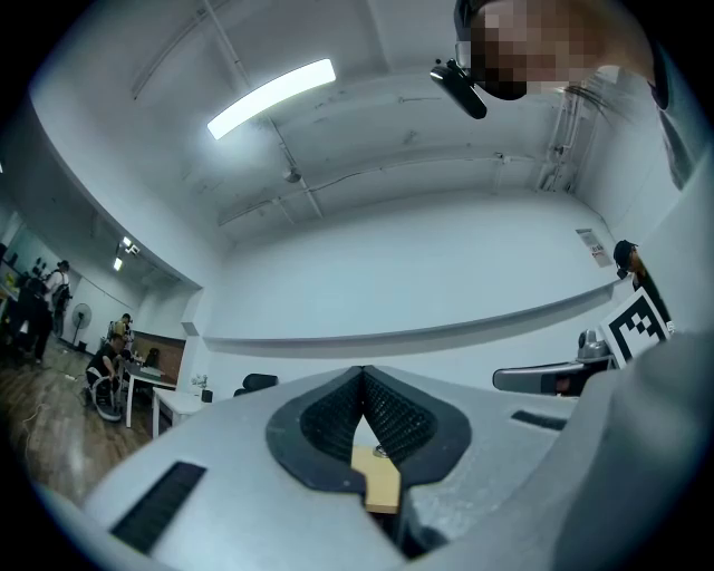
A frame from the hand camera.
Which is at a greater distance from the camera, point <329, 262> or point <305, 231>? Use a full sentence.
Given point <329, 262> and point <305, 231>, the farther one from the lens is point <305, 231>.

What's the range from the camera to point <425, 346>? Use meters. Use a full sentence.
The distance between the camera and point <425, 346> comes out to 1.22 m.

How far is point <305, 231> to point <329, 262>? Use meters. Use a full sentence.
Measured in 3D, the distance from point <305, 231> to point <329, 262> is 0.75 m.

